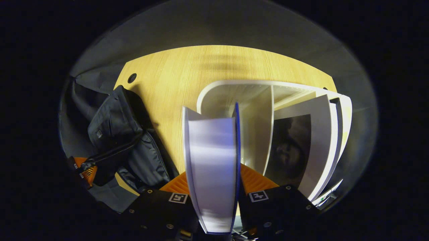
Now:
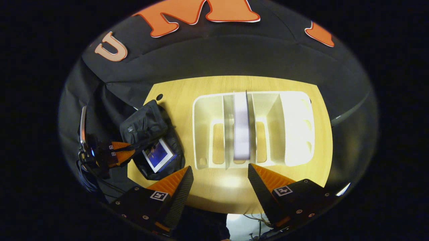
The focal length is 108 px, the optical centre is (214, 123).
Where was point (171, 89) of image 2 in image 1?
[149, 65]
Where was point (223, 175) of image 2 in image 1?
hidden
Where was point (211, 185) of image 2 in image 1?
hidden
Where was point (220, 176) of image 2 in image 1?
hidden
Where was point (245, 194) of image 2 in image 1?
hidden
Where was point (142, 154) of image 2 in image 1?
[123, 163]
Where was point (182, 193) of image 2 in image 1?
on the gripper
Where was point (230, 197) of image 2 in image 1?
hidden
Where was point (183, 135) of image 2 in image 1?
[169, 133]
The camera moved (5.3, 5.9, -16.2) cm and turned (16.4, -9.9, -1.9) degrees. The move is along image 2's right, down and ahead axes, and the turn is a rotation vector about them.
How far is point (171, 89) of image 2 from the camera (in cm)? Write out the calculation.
Same point in image 1: (149, 65)
Lens distortion: too large to triangulate
Depth ≈ 58.1 cm
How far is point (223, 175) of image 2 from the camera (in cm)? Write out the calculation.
Same point in image 1: hidden, so can't triangulate
Depth ≈ 36.2 cm
